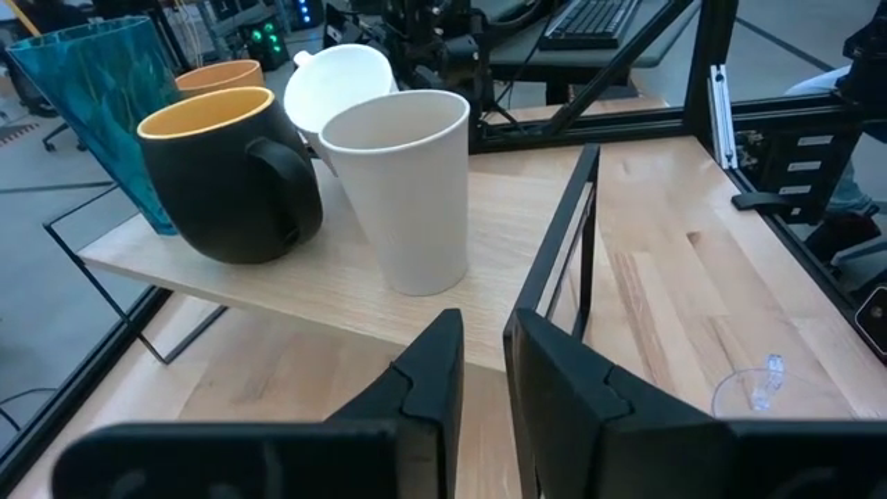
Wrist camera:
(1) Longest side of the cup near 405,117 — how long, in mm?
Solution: 119 millimetres
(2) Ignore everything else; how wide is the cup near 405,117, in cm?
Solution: 6.5 centimetres
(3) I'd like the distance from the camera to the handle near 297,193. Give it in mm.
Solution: 274 millimetres
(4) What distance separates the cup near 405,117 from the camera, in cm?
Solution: 27.0 centimetres
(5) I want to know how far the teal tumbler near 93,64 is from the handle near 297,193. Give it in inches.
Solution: 7.0 inches
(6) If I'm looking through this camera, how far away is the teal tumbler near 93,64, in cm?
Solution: 30.4 centimetres
